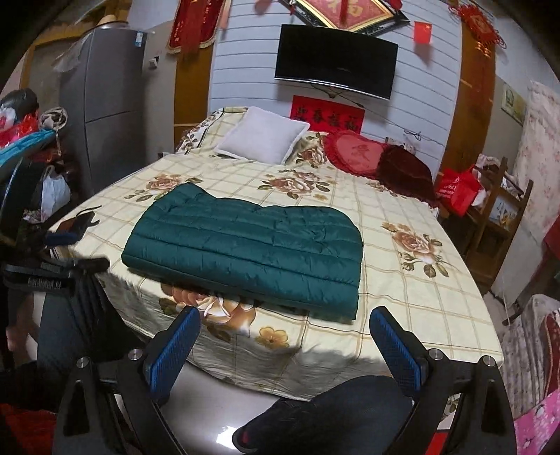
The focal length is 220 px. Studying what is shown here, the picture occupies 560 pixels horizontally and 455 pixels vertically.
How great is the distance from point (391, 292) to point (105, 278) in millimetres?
660

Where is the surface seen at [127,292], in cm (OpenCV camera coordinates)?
(-33.6, 9.6, 37.9)

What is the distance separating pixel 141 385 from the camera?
0.051 metres

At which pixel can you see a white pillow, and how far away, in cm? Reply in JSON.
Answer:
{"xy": [263, 140], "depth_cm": 105.2}

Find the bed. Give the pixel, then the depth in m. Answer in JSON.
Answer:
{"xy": [420, 301], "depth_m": 0.403}

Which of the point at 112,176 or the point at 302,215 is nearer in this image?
the point at 302,215

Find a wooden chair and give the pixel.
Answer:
(490, 217)

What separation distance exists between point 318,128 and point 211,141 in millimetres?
717

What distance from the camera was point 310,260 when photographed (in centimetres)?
34.9

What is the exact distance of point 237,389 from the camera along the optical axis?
62.4cm

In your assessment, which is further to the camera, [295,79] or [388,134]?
[388,134]

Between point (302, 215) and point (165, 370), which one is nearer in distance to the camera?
point (165, 370)

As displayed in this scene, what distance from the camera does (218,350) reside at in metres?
0.397

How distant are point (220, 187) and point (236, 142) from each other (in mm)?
478

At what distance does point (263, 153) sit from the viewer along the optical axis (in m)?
1.055

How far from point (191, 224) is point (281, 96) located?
4.265 ft

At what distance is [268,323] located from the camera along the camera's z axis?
33.4 cm

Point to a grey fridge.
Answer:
[105, 91]

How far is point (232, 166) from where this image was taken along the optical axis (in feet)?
3.103

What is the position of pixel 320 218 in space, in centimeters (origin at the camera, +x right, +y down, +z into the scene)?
(8.2, -6.3, 45.2)

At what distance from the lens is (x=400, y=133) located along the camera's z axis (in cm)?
115.9
